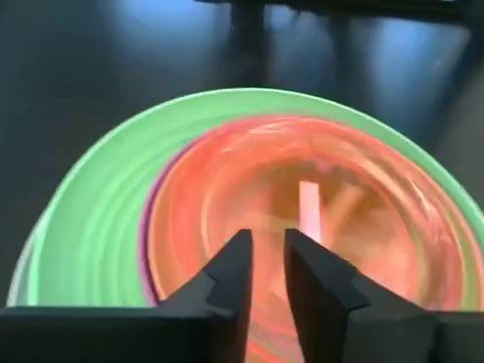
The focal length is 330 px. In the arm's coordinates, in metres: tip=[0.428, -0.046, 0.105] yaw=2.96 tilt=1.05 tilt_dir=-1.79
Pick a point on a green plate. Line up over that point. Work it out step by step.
Green plate: pixel (77, 268)
Where the gripper would land: (243, 335)
Error right in the picture ≈ -0.092 m
Error up in the picture ≈ 0.023 m
Picture right, in the arm's axes = (cos(yaw), sin(yaw)) = (cos(2.96), sin(2.96)) = (-0.984, 0.181)
Picture up, in the arm's axes = (-sin(yaw), cos(yaw)) = (-0.181, -0.984)
Move = error right * picture right + error up * picture up = -0.092 * (-0.984, 0.181) + 0.023 * (-0.181, -0.984) = (0.086, -0.039) m
New position = tip + move = (0.428, -0.046) + (0.086, -0.039) = (0.514, -0.085) m
Length of the move = sqrt(0.086^2 + (-0.039)^2) = 0.094 m
Already lined up (within 0.02 m)? 0.094 >= 0.02, so no
